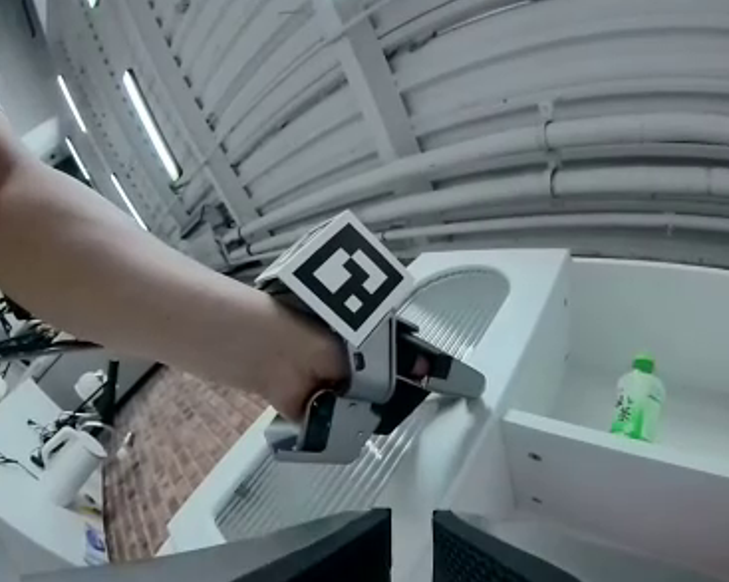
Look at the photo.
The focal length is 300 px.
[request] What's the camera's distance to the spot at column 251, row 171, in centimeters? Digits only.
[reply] 274.4
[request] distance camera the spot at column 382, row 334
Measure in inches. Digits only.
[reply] 7.4
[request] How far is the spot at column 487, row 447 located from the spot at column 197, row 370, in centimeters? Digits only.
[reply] 24.1
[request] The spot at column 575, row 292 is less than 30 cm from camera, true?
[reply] no
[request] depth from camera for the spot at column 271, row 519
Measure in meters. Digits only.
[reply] 0.251
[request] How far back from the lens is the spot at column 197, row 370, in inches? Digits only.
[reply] 6.7
